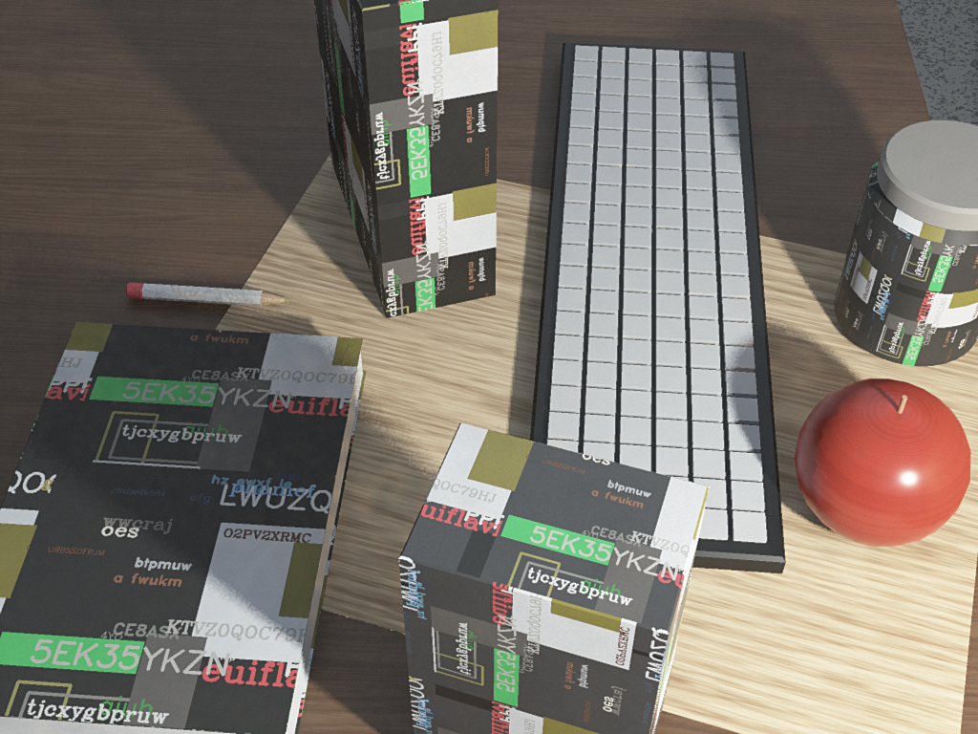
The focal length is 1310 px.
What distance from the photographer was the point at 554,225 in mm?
807

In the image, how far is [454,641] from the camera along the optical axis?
0.498 metres

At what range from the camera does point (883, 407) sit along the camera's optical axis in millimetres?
625

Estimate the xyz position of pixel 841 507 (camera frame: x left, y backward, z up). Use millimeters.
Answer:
(-168, -626, -67)

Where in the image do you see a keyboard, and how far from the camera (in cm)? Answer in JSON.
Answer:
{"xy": [662, 288], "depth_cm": 76.5}

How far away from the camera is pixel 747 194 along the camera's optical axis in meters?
0.827

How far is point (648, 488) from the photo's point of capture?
488 millimetres

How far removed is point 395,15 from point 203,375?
0.218 meters

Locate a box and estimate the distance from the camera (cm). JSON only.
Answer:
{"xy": [544, 590], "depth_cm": 45.8}

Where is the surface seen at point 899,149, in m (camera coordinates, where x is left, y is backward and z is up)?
(-0.216, -0.692, 0.115)

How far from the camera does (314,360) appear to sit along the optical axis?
71.1 centimetres

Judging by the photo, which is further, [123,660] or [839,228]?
[839,228]

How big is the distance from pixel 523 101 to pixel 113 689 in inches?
19.94

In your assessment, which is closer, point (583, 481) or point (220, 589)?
point (583, 481)

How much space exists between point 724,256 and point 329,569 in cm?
30.5

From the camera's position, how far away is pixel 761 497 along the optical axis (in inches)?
26.12

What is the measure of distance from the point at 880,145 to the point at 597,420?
1.080ft

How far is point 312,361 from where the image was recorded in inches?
27.98

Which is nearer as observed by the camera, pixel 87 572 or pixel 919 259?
pixel 87 572
